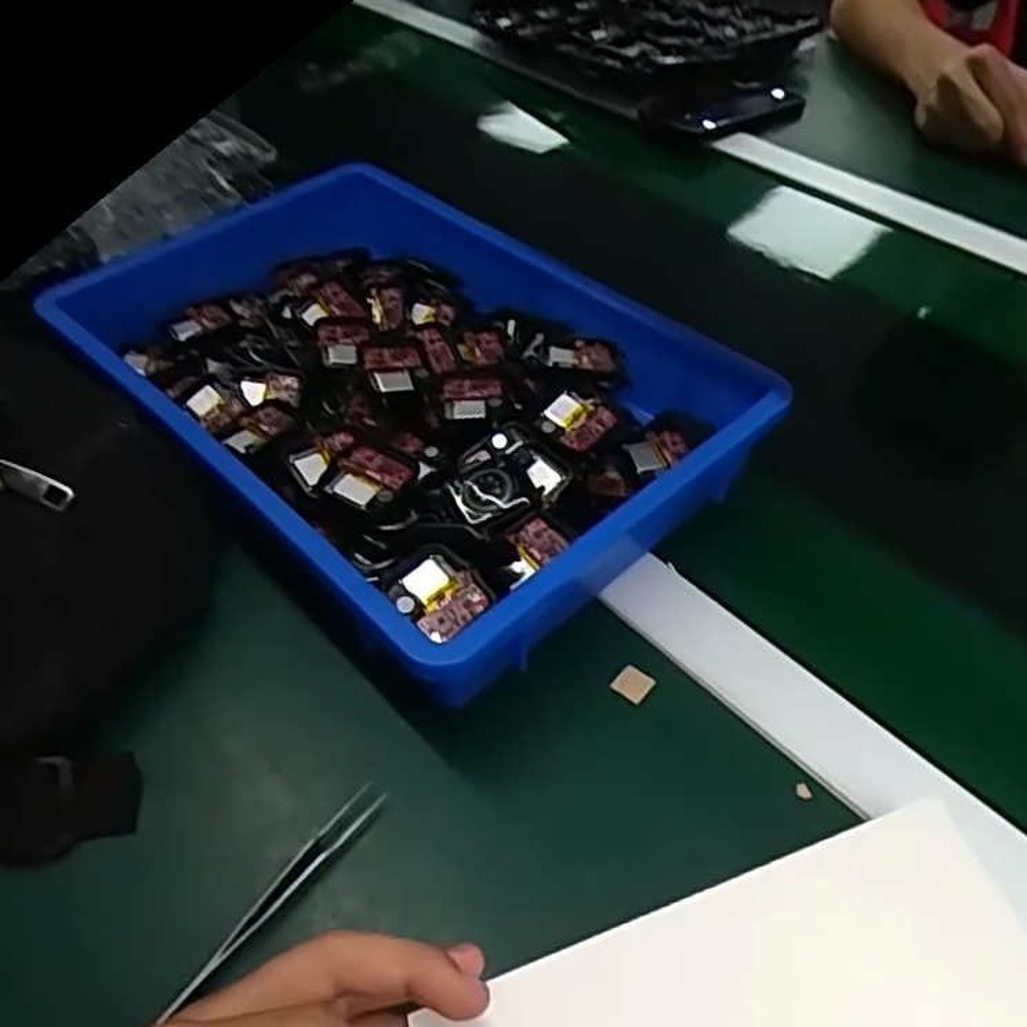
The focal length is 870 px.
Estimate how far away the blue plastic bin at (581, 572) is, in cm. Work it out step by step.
Edges: (121, 256), (525, 660)
Real size ≈ 33.1 cm
Size in the image = √((525 - 121)² + (660 - 256)²) = 571 px
Distance from the camera = focal length · real size / size in the image = 870 · 33.1 / 571 = 50.4 cm
